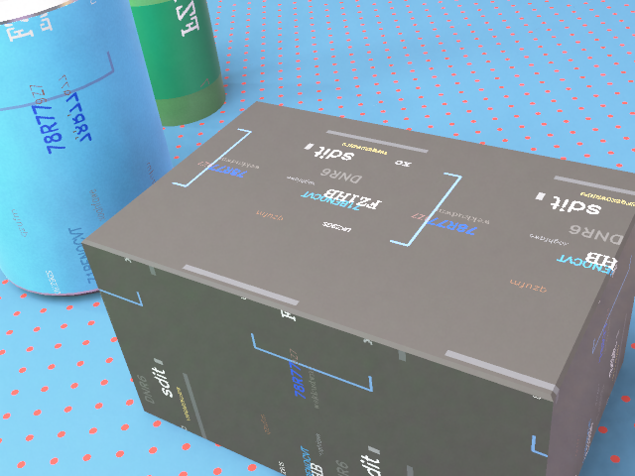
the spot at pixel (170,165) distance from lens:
29.7 cm
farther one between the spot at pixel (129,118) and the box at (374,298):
The spot at pixel (129,118)
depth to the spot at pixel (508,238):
18.2 cm
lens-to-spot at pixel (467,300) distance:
16.7 cm
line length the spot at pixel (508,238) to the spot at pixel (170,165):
15.5 cm
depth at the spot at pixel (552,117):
35.3 cm
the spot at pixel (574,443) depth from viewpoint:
18.4 cm
